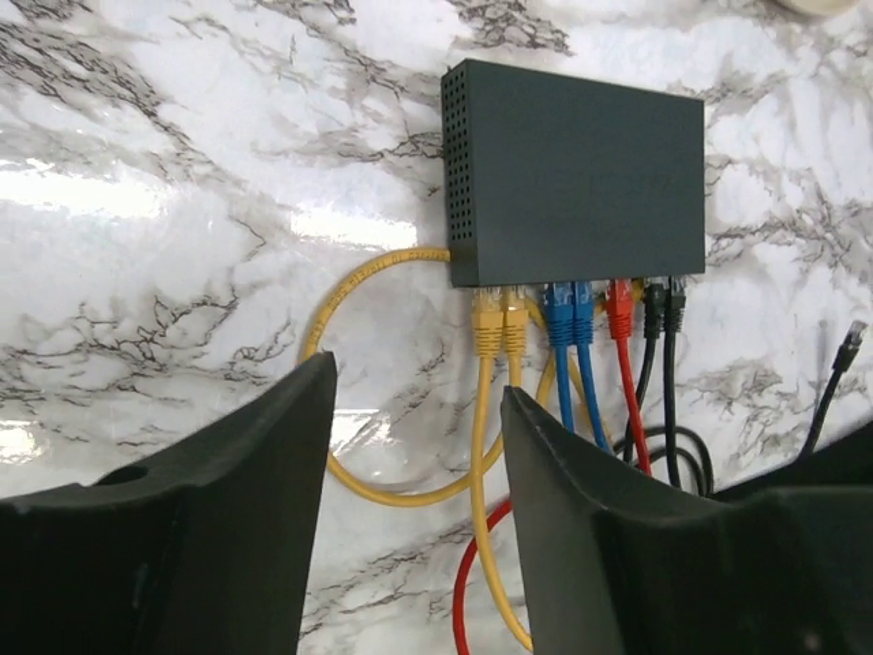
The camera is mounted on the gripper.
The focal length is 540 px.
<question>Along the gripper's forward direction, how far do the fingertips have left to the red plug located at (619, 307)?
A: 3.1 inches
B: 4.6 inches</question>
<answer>B</answer>
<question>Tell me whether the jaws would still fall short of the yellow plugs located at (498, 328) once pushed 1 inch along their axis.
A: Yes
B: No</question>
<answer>A</answer>
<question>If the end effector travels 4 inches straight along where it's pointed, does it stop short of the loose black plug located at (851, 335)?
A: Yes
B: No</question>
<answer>A</answer>
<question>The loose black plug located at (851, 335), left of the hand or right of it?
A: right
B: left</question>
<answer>A</answer>
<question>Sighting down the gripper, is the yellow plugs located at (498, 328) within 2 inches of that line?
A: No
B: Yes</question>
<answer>A</answer>
